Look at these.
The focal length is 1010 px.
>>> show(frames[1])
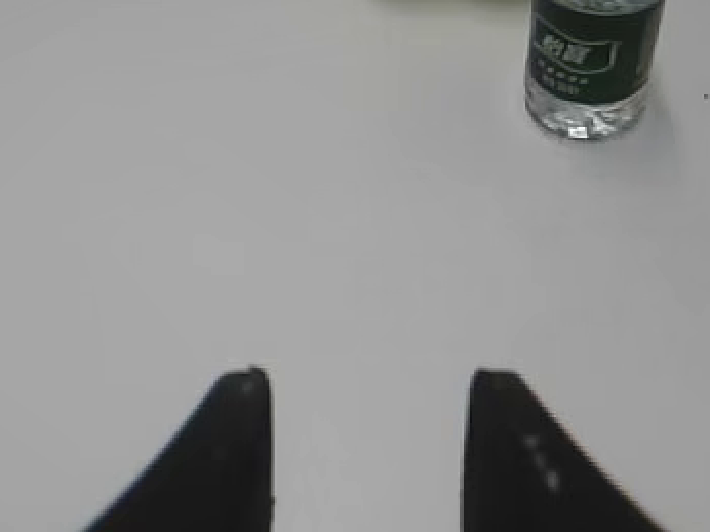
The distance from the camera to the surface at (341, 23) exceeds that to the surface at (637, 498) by 17.6 cm.
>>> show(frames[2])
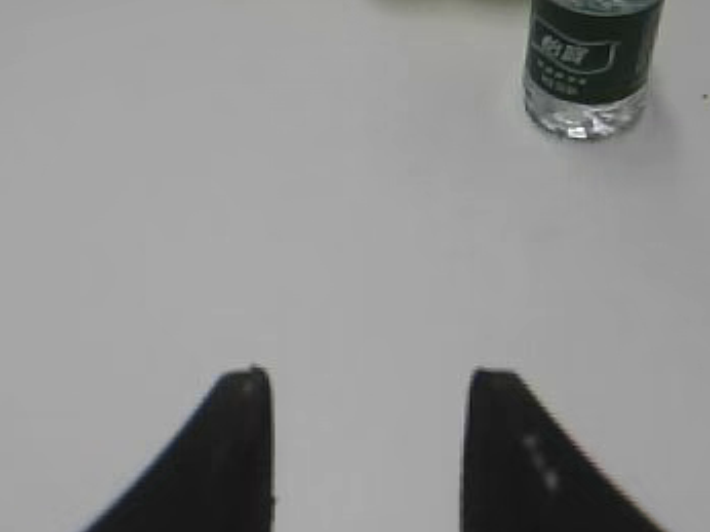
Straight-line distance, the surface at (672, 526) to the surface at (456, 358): 9.9 cm.
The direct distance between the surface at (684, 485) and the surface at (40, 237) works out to 29.2 cm.
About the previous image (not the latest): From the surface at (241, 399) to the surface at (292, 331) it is 31.7 cm.
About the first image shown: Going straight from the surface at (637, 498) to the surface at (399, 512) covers 8.5 cm.
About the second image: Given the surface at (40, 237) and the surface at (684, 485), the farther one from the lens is the surface at (40, 237).
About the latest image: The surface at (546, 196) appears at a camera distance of 46.4 cm.
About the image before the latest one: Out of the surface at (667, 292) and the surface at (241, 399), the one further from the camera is the surface at (667, 292).
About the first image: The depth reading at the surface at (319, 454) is 39.0 cm.
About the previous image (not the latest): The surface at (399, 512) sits 37.4 cm from the camera.
